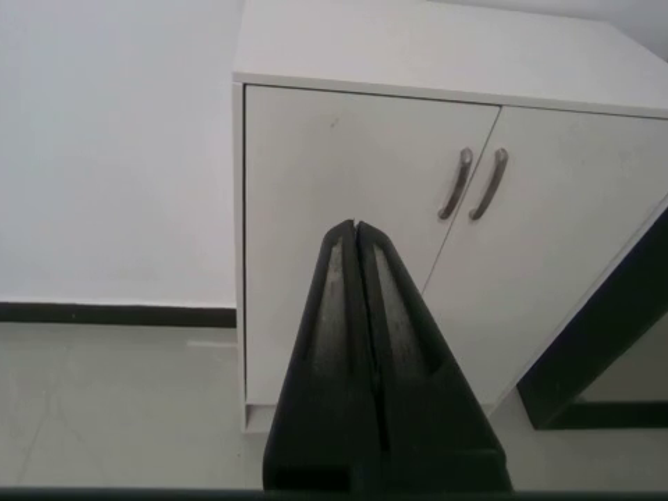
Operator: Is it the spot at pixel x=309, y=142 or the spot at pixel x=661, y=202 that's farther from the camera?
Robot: The spot at pixel x=661, y=202
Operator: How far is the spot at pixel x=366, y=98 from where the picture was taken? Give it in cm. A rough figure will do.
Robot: About 40 centimeters
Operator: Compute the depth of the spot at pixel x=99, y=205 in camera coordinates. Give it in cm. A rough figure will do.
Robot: About 80 centimeters
